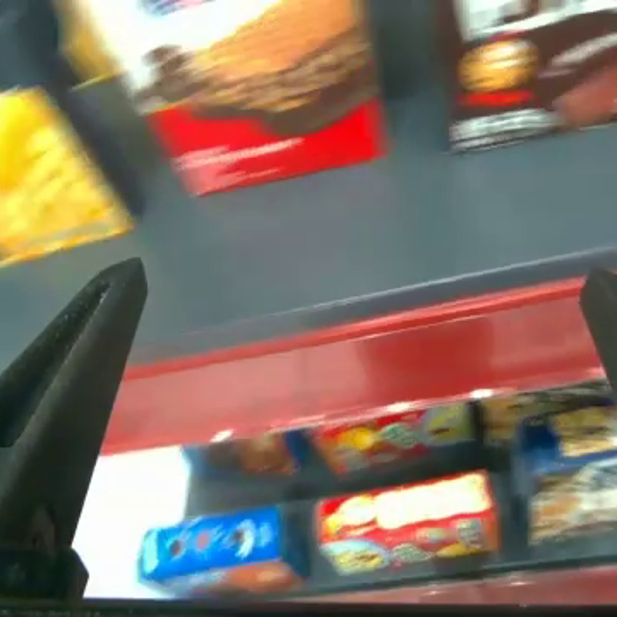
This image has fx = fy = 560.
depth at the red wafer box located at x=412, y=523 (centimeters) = 49.8
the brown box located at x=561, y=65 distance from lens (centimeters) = 21.9
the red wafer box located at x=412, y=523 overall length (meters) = 0.164
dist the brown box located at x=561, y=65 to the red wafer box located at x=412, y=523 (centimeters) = 39.7
